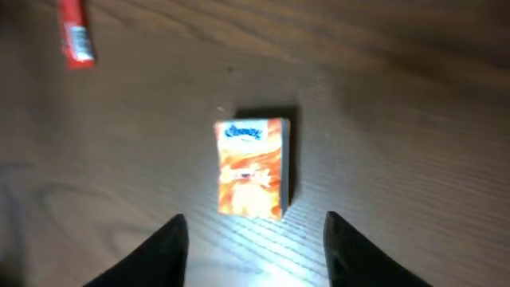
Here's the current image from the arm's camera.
Q1. What three-part shift, in the hand's frame, reaches the thin red packet at (76, 47)? Give it in centimeters.
A1. 18.3 cm left, 5.1 cm up and 20.7 cm forward

Q2. How far forward must the end effector still travel before its fingertips draw even with the orange packet at (252, 139)? Give it in centimeters.
A2. 10.0 cm

